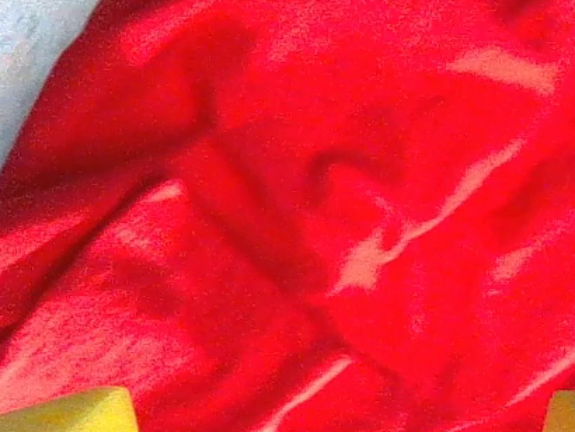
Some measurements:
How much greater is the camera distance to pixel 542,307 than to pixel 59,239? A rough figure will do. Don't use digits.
One hundred seventeen millimetres
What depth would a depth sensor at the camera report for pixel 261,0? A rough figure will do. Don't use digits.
One hundred eighty millimetres
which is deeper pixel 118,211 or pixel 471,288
Pixel 471,288
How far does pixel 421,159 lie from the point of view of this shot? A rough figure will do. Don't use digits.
Two hundred eighteen millimetres
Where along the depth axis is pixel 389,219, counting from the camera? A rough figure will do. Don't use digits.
Two hundred seventeen millimetres
